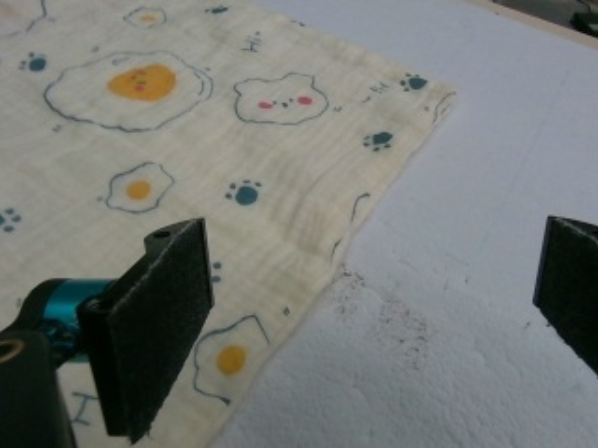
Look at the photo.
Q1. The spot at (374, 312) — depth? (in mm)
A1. 152 mm

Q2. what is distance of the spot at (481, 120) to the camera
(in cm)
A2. 22.8 cm

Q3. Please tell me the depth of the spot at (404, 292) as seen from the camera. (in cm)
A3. 15.7 cm

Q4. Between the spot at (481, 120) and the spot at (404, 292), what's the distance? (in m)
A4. 0.129 m

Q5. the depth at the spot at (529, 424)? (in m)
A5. 0.128 m

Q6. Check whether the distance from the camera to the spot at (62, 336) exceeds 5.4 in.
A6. no

